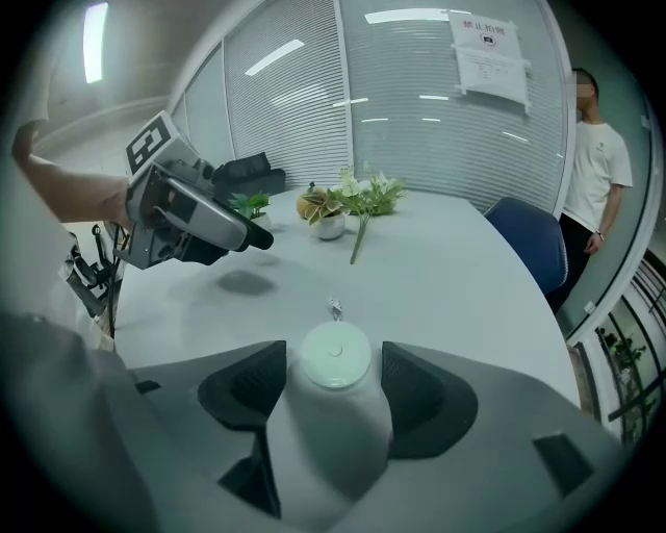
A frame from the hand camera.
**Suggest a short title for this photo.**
Grippers at a White Office Table

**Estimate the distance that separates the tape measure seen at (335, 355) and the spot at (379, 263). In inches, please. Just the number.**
5.5

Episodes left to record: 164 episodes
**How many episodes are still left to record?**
There are 164 episodes left to record.

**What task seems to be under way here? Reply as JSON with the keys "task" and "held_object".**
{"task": "handling a container at a table with a gripper", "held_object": "white bottle-like container with a pale green lid"}

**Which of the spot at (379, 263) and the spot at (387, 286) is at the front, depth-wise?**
spot at (387, 286)

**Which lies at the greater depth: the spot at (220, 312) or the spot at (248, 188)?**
spot at (248, 188)

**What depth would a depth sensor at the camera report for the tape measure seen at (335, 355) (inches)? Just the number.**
4.0

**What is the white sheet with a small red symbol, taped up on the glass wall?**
It is a paper notice with printed writing and a camera symbol on it.

